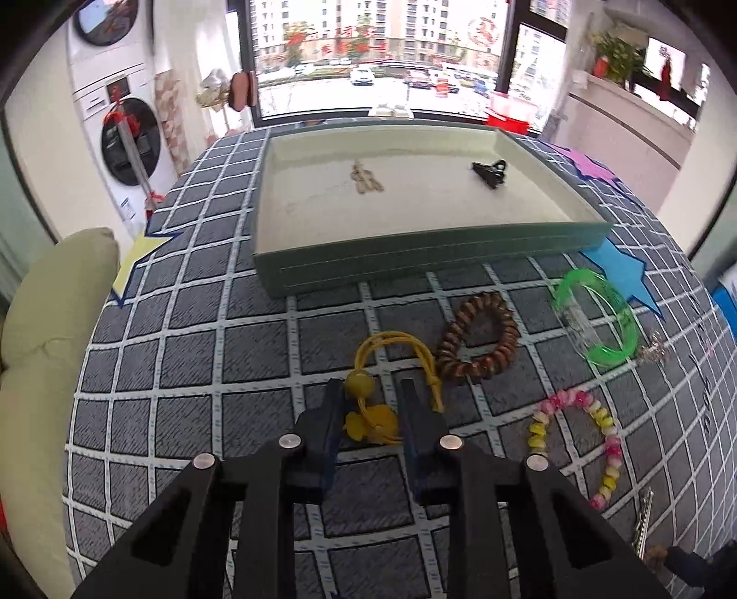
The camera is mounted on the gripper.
Question: Nearer to camera: pixel (534, 448), or pixel (413, 73)?
Answer: Pixel (534, 448).

Question: In this image, which is closer: pixel (283, 467) or pixel (560, 367)?
Answer: Pixel (283, 467).

Question: How far would I have to move to get from pixel (349, 71) to pixel (482, 126) in a straight line in millimetres?
Answer: 1755mm.

Question: Find the real distance, not the image one, between pixel (283, 467) and pixel (534, 448). Give it in millimetres.
Answer: 113mm.

Question: Assess if pixel (477, 326) is at a larger distance from the camera than pixel (349, 71).
Answer: No.

Question: So how far away from us is pixel (482, 126) in this picture in millimetres?
Answer: 287mm.

Question: Now find how far pixel (413, 73) is from pixel (477, 326). Give it in millimetres.
Answer: 2054mm.

